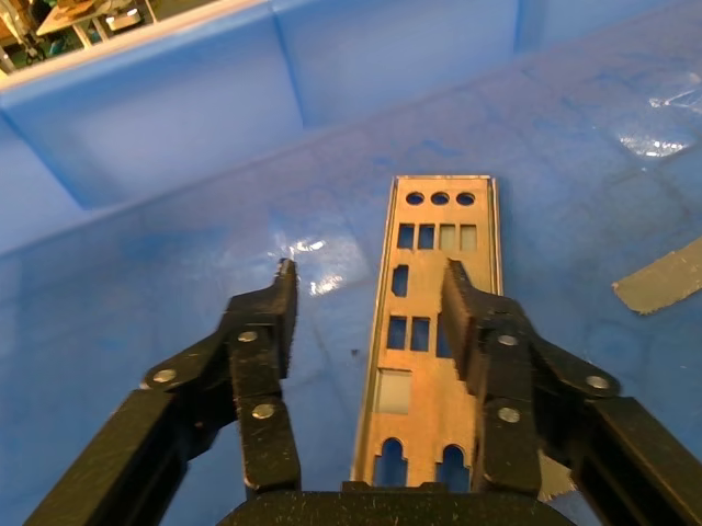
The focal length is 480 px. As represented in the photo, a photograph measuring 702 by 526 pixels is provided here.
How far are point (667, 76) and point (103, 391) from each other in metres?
0.297

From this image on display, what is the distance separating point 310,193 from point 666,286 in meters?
0.152

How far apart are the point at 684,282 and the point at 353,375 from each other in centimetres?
12.4

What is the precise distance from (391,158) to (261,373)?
0.512ft

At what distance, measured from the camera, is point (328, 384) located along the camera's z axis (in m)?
0.174

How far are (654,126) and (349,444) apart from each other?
0.195 metres

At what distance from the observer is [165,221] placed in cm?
24.0

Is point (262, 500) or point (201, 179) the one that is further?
point (201, 179)

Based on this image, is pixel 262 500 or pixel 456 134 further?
pixel 456 134

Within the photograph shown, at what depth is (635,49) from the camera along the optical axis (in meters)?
0.251

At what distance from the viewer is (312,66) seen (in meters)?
0.229

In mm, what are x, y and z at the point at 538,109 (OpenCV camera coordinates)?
(93, -77, 238)

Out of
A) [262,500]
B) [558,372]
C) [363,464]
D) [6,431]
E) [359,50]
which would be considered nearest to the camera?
[262,500]

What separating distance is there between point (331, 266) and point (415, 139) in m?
0.084

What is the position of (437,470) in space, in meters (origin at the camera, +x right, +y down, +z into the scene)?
(0.027, 0.066, 0.149)

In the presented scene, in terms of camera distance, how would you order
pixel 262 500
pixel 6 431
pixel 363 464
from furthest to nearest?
pixel 6 431, pixel 363 464, pixel 262 500

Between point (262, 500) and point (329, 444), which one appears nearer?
point (262, 500)

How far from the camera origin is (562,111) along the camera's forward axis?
0.235 meters

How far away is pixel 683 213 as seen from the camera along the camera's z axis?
0.619 feet

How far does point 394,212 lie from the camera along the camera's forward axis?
0.212m

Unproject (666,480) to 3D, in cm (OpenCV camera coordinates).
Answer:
(5.2, 3.6, 7.9)

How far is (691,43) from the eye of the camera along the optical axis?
0.246 meters

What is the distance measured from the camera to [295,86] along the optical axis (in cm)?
23.4
